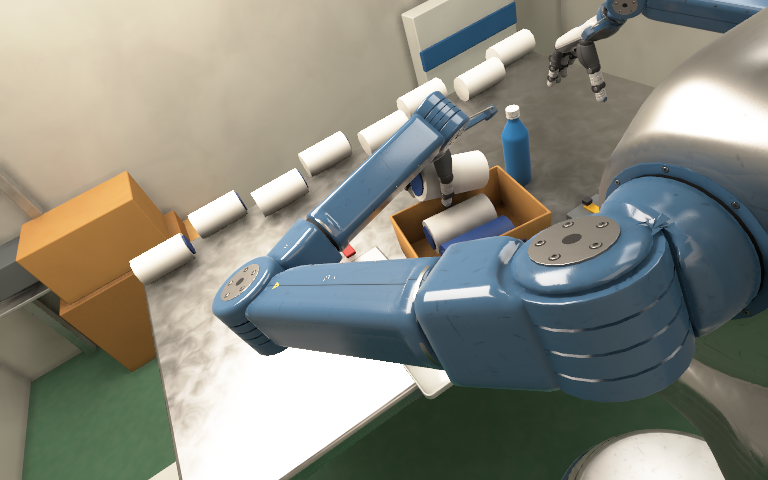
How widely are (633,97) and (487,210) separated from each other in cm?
67.4

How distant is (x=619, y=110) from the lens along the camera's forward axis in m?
1.349

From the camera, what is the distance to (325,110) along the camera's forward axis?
8.302 feet

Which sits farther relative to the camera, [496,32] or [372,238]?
[496,32]

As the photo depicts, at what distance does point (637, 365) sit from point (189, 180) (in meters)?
2.390

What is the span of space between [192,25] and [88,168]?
0.804m

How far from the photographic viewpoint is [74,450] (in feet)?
6.896

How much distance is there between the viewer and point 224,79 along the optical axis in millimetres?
2198

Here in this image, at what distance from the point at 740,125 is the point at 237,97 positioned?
227.5 cm

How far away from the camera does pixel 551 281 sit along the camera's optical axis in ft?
1.052

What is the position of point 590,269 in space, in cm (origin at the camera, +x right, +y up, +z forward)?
(13.8, -2.0, 30.9)

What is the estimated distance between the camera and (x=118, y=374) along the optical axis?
2360 mm

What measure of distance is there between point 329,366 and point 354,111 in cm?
190.2

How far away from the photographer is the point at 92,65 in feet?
6.304

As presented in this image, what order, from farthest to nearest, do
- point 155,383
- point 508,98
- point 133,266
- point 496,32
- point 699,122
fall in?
point 496,32
point 155,383
point 508,98
point 133,266
point 699,122

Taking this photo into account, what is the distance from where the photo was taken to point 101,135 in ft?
6.785

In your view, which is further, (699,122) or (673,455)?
(673,455)

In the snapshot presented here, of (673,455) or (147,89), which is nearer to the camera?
(673,455)

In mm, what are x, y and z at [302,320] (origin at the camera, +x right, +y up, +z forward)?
(-93, -92, 526)

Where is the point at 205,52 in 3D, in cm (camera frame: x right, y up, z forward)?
(-81.3, 85.4, 210.1)

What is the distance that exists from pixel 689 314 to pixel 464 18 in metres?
2.490

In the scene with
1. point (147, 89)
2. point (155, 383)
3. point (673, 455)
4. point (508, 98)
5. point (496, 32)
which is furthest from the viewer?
point (496, 32)

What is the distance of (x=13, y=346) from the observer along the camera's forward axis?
235.9 centimetres
